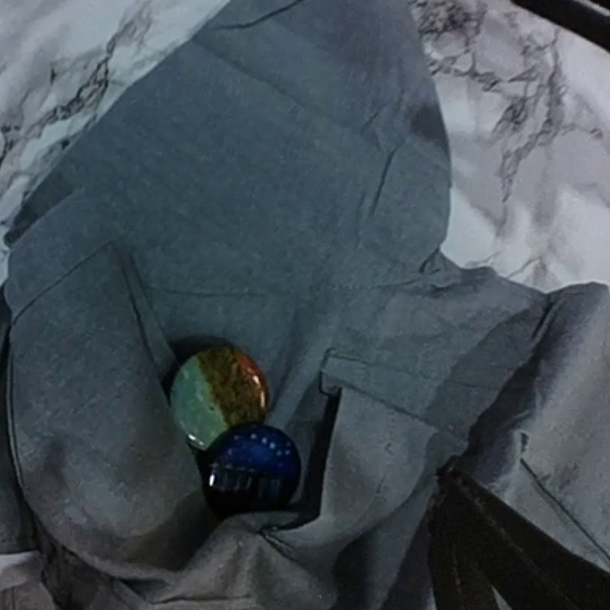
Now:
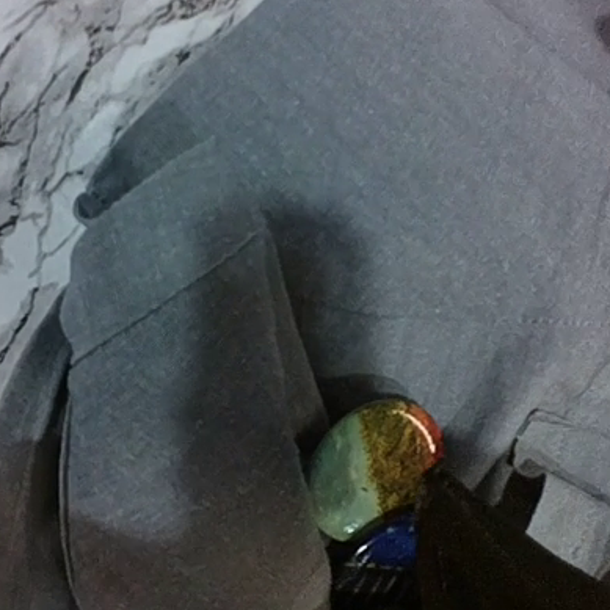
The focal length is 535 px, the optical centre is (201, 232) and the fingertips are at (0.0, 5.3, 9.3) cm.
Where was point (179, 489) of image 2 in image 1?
[82, 391]
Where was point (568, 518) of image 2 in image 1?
[371, 419]
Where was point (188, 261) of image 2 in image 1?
[75, 252]
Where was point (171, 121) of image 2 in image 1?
[59, 185]
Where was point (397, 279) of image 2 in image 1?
[213, 270]
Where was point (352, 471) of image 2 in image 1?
[199, 395]
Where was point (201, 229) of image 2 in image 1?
[80, 236]
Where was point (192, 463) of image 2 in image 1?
[88, 371]
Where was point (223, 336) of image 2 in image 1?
[98, 292]
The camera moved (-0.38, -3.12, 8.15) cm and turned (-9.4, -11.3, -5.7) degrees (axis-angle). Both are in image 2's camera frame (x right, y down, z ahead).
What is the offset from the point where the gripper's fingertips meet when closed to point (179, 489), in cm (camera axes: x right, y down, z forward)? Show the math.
In image 1: (82, 391)
Lens distortion: noticeable, but triangulation still works here
Corrected for the turn = (82, 391) rotated by (9.4, 11.3, 5.7) degrees = (182, 290)
Shift in y = 290 - 489 = -199 px
Pixels from centre = 290 - 232 = 58 px
Depth = (focal length × move down - pixels from centre × move ahead) / shift = (535 × (-3.12) - 58 × 8.15) / (-199) = (-1669.2 - 472.7) / (-199) = -2141.9 / (-199) = 10.8 cm
Right of the camera ≈ -0.5 cm
Down from the camera ≈ 5.6 cm
From the fingertips = (right, down, depth) - fingertips = (-0.5, 5.6, 10.8) - (0.0, 5.3, 9.3) = (-0.5, 0.3, 1.5) cm
If I closed now, would that point be between the fingertips? maybe
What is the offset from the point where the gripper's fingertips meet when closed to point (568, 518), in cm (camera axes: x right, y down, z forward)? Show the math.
In image 1: (371, 419)
Lens distortion: too large to triangulate
Depth by eye ≈ 11.5 cm
Right of the camera ≈ 10.7 cm
Down from the camera ≈ 8.3 cm
From the fingertips = (right, down, depth) - fingertips = (10.7, 8.3, 11.5) - (0.0, 5.3, 9.3) = (10.7, 3.0, 2.2) cm
If I closed now, would that point be between the fingertips? no
